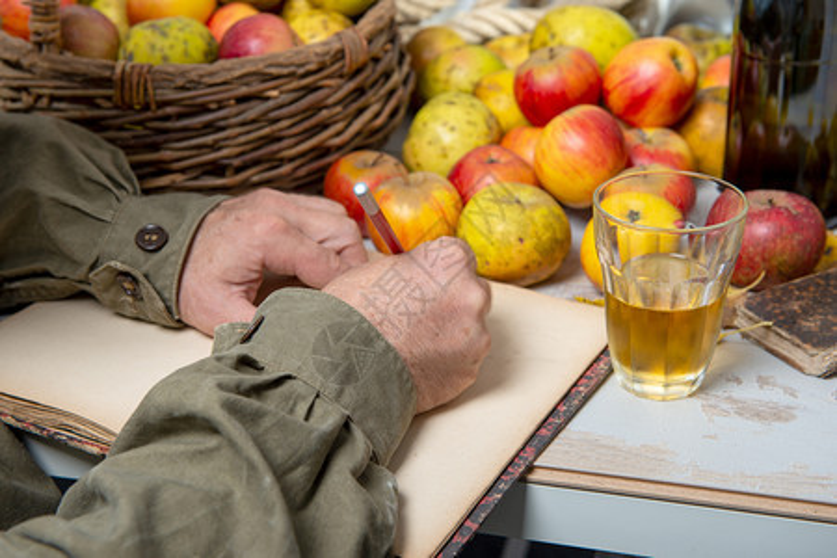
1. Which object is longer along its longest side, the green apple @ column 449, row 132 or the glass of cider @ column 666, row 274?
the glass of cider
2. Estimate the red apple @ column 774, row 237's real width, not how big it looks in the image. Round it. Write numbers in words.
six centimetres
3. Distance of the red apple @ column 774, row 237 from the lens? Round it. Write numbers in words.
seventy-eight centimetres
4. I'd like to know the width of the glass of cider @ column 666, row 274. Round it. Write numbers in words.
six centimetres
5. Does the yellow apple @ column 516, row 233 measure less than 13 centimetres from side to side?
yes
